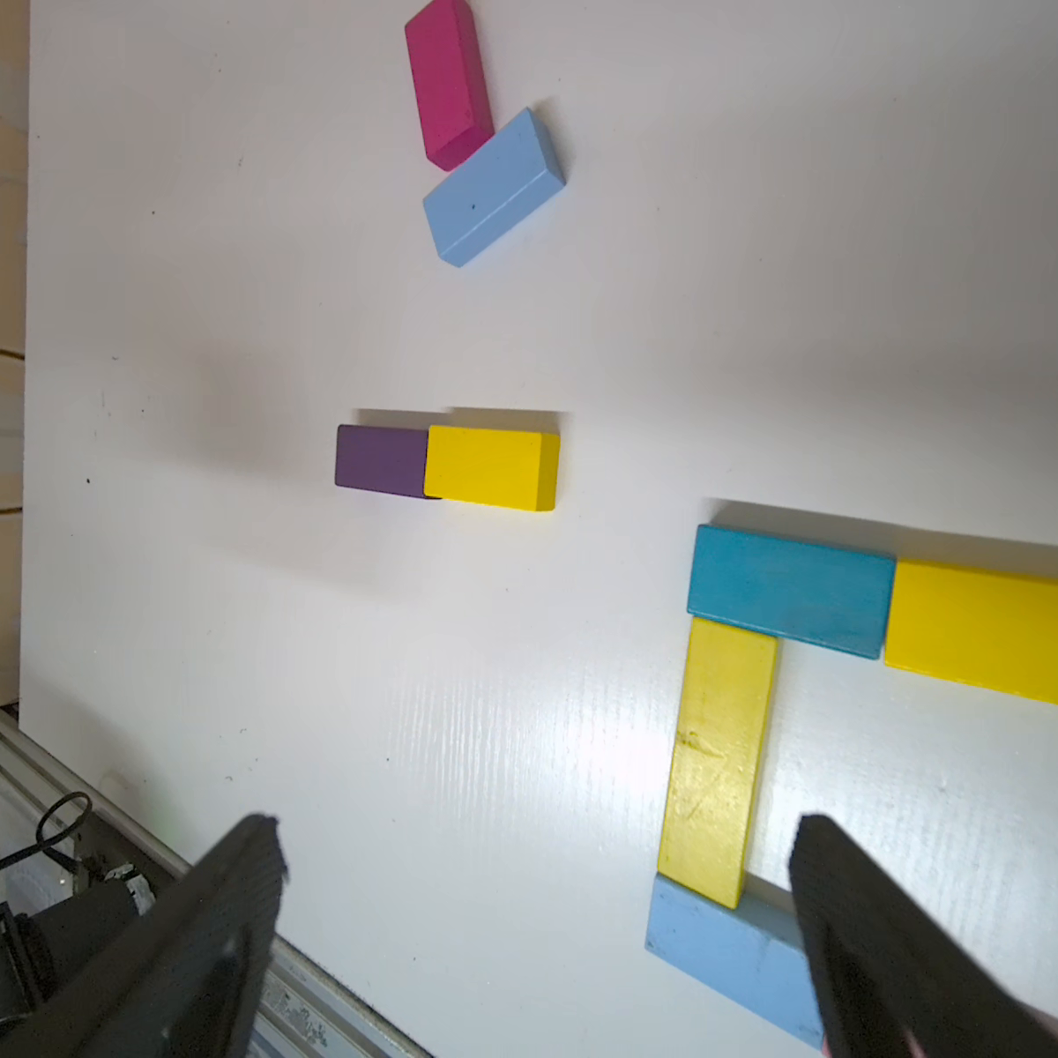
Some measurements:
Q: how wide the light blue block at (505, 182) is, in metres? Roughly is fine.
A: Something like 0.03 metres.
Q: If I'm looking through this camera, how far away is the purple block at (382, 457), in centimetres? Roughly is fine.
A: Somewhere near 28 centimetres.
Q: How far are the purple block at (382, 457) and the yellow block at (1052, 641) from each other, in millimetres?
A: Close to 245 millimetres.
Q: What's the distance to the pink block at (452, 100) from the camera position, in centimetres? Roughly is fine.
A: 25 centimetres, roughly.
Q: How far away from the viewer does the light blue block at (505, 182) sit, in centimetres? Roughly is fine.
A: Its depth is about 24 centimetres.
